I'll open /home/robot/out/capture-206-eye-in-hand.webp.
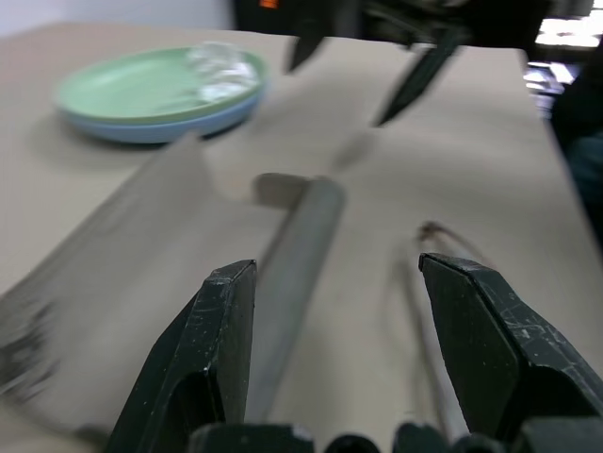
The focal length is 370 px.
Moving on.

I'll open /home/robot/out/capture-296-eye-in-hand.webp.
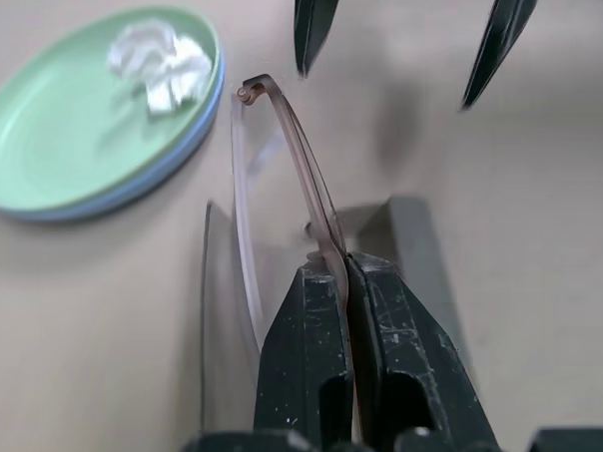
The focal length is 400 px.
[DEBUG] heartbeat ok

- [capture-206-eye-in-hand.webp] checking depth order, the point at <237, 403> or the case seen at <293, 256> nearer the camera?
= point at <237, 403>
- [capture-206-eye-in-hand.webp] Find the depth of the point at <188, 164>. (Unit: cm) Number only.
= 20.1
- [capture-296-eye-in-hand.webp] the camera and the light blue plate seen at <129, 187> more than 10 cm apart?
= yes
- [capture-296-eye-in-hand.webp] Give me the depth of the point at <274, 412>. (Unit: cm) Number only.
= 5.8
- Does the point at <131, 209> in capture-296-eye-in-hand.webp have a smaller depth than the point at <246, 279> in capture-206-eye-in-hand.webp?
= no
